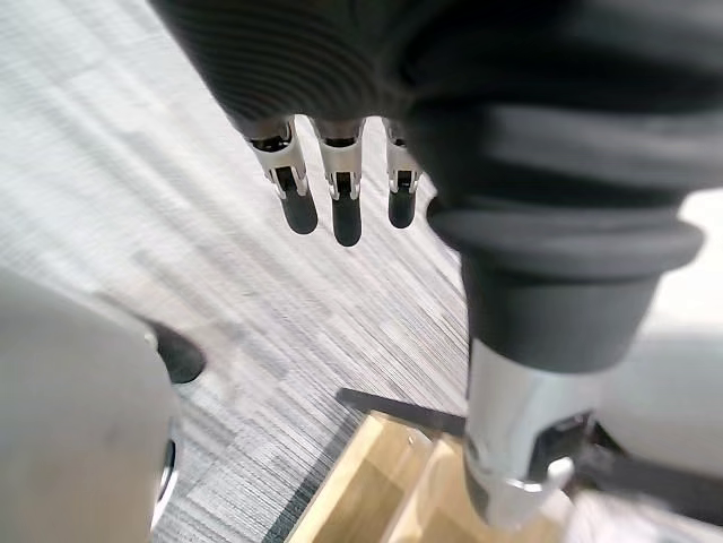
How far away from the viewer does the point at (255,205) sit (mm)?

623 millimeters

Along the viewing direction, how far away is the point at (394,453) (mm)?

561 millimeters

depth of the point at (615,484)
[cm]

22.7 centimeters

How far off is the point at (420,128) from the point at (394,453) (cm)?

59.1 centimeters

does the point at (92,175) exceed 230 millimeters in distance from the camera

yes

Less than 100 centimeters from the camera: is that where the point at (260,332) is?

yes

